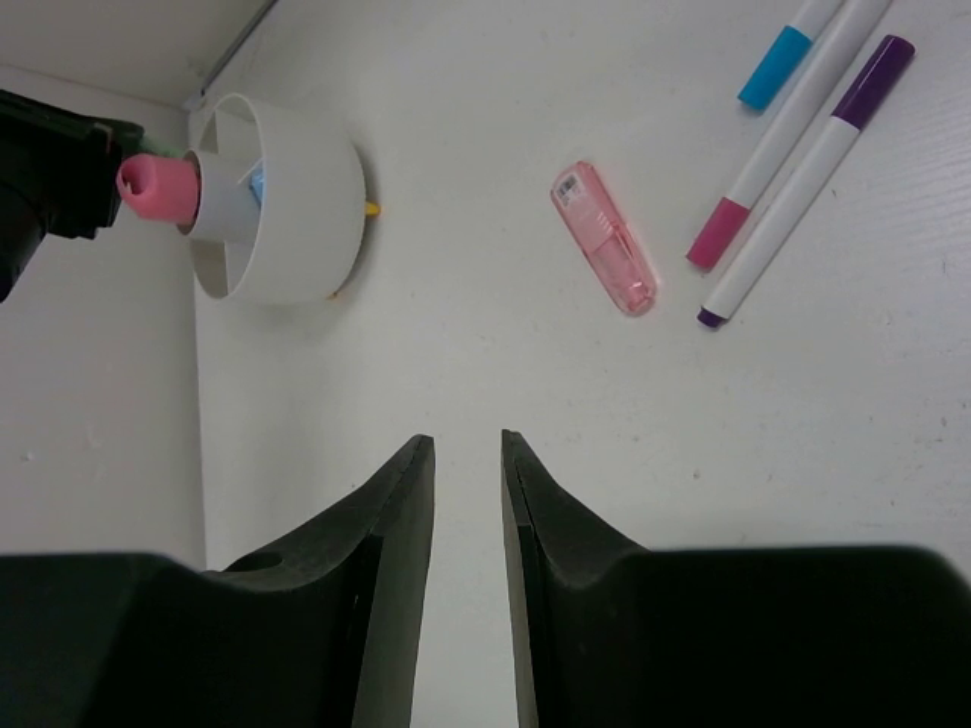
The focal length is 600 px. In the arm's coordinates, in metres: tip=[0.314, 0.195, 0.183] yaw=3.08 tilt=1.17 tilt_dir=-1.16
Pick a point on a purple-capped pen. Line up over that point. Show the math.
Purple-capped pen: pixel (804, 182)
Spot straight below the gripper: (749, 432)
Gap right in the picture: about 0.033 m
Gap up in the picture: about 0.098 m
Picture right, in the arm's axes = (cos(yaw), sin(yaw)) = (cos(3.08), sin(3.08)) = (-0.998, 0.062)
Picture up, in the arm's axes = (-sin(yaw), cos(yaw)) = (-0.062, -0.998)
Move = gap right * picture right + gap up * picture up = 0.033 * (-0.998, 0.062) + 0.098 * (-0.062, -0.998) = (-0.039, -0.096) m
Target = tip + move = (0.314, 0.195) + (-0.039, -0.096) = (0.275, 0.099) m
Length of the move = sqrt((-0.039)^2 + (-0.096)^2) = 0.104 m
Lined up before the move (within 0.02 m)? 0.104 >= 0.02, so no
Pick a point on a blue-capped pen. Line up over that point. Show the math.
Blue-capped pen: pixel (789, 52)
Spot straight below the gripper: (749, 432)
Gap right in the picture: about 0.032 m
Gap up in the picture: about 0.150 m
Picture right, in the arm's axes = (cos(yaw), sin(yaw)) = (cos(3.08), sin(3.08)) = (-0.998, 0.062)
Picture up, in the arm's axes = (-sin(yaw), cos(yaw)) = (-0.062, -0.998)
Move = gap right * picture right + gap up * picture up = 0.032 * (-0.998, 0.062) + 0.150 * (-0.062, -0.998) = (-0.041, -0.148) m
Target = tip + move = (0.314, 0.195) + (-0.041, -0.148) = (0.273, 0.047) m
Length of the move = sqrt((-0.041)^2 + (-0.148)^2) = 0.154 m
Lined up before the move (within 0.02 m)? 0.154 >= 0.02, so no
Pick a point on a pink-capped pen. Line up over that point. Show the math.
Pink-capped pen: pixel (774, 152)
Spot straight below the gripper: (749, 432)
Gap right in the picture: about 0.023 m
Gap up in the picture: about 0.114 m
Picture right, in the arm's axes = (cos(yaw), sin(yaw)) = (cos(3.08), sin(3.08)) = (-0.998, 0.062)
Picture up, in the arm's axes = (-sin(yaw), cos(yaw)) = (-0.062, -0.998)
Move = gap right * picture right + gap up * picture up = 0.023 * (-0.998, 0.062) + 0.114 * (-0.062, -0.998) = (-0.030, -0.112) m
Target = tip + move = (0.314, 0.195) + (-0.030, -0.112) = (0.284, 0.083) m
Length of the move = sqrt((-0.030)^2 + (-0.112)^2) = 0.116 m
Lined up before the move (within 0.02 m)? 0.116 >= 0.02, so no
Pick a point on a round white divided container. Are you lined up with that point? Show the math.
Round white divided container: pixel (296, 199)
Spot straight below the gripper: (749, 432)
Gap right in the picture: about -0.267 m
Gap up in the picture: about 0.160 m
Picture right, in the arm's axes = (cos(yaw), sin(yaw)) = (cos(3.08), sin(3.08)) = (-0.998, 0.062)
Picture up, in the arm's axes = (-sin(yaw), cos(yaw)) = (-0.062, -0.998)
Move = gap right * picture right + gap up * picture up = -0.267 * (-0.998, 0.062) + 0.160 * (-0.062, -0.998) = (0.257, -0.176) m
Target = tip + move = (0.314, 0.195) + (0.257, -0.176) = (0.571, 0.019) m
Length of the move = sqrt(0.257^2 + (-0.176)^2) = 0.311 m
Lined up (within 0.02 m)? 0.311 >= 0.02, so no
